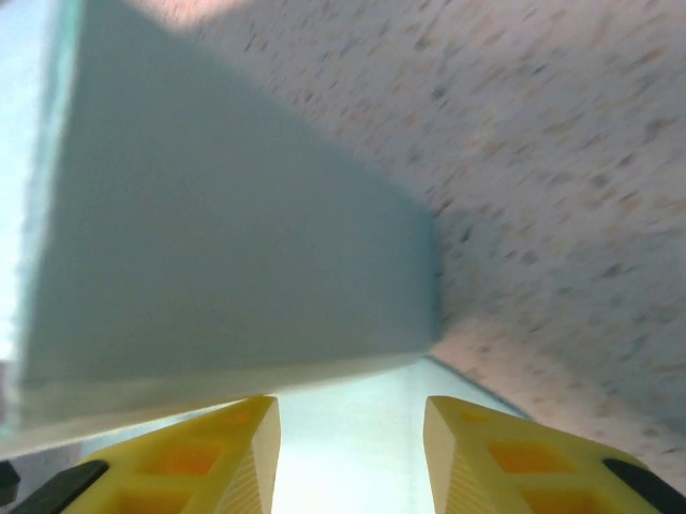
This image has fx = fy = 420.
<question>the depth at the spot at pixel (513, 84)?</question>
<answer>11.3 centimeters.</answer>
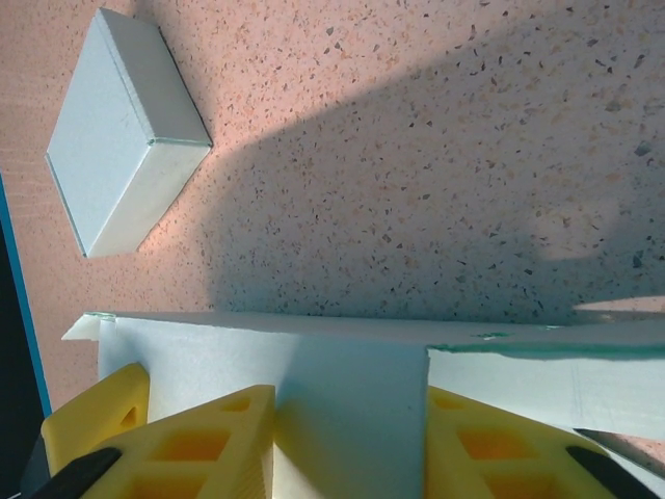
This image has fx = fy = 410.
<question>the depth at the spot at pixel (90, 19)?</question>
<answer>34.7 centimeters.</answer>
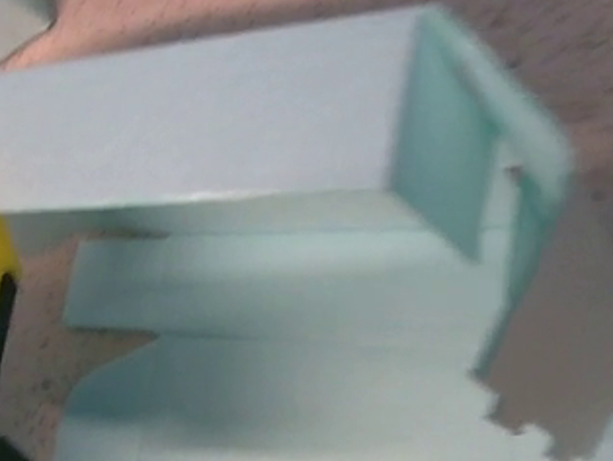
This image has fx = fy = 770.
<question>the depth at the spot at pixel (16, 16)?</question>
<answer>36.8 centimeters.</answer>
